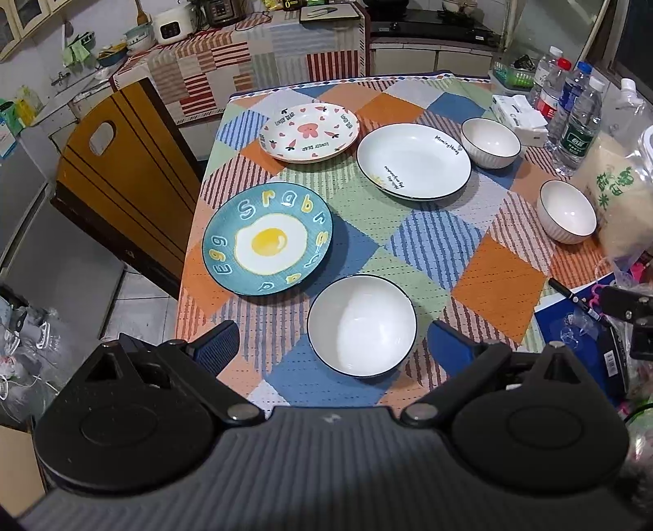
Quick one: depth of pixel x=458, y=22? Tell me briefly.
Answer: 1.169 meters.
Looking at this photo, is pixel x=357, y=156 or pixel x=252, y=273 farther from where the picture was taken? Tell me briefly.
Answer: Pixel x=357, y=156, by depth.
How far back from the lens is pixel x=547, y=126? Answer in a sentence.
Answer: It's about 0.500 meters away.
